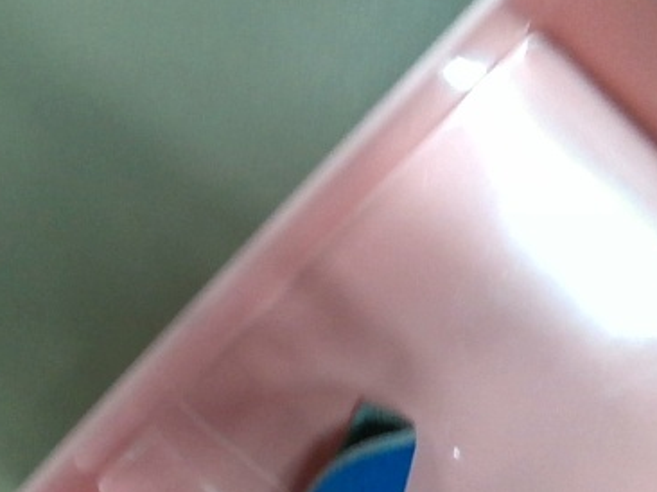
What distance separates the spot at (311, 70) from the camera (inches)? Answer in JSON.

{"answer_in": 12.3}

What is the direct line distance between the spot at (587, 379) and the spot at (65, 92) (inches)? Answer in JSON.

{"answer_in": 10.7}

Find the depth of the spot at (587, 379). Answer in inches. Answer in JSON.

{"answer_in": 12.0}

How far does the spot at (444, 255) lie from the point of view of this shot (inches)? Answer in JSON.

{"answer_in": 12.1}

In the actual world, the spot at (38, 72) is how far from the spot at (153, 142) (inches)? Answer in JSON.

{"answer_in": 2.7}

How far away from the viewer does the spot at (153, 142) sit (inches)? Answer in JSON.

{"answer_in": 12.8}

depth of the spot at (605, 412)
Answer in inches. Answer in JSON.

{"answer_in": 12.0}

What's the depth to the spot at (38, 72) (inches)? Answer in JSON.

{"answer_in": 13.1}

